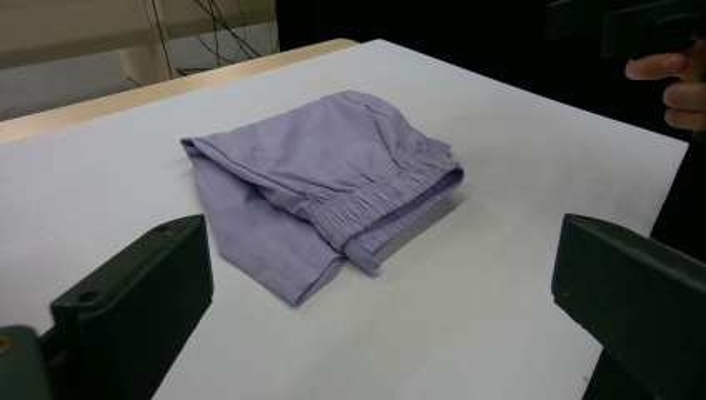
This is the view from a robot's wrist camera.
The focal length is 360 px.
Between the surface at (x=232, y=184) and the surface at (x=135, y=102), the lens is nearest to the surface at (x=232, y=184).
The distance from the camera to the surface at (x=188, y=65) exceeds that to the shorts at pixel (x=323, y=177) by 161.7 cm.
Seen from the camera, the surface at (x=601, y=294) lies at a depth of 7.4 cm.
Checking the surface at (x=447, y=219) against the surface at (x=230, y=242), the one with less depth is the surface at (x=230, y=242).
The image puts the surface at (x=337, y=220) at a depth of 27.3 cm.
